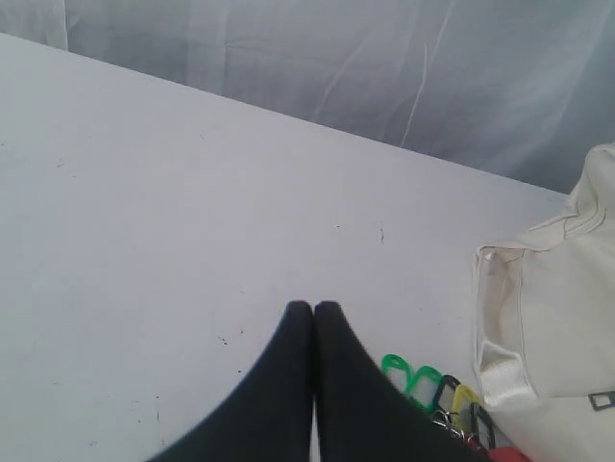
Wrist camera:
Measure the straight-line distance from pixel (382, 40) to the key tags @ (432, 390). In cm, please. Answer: 56.9 centimetres
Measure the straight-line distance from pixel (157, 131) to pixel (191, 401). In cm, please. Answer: 38.0 centimetres
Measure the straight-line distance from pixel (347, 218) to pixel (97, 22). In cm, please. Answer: 59.9 centimetres
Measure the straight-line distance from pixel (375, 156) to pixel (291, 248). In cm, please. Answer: 28.8 centimetres
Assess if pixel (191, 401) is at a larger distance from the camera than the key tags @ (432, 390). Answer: No
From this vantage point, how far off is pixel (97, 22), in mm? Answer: 818 millimetres
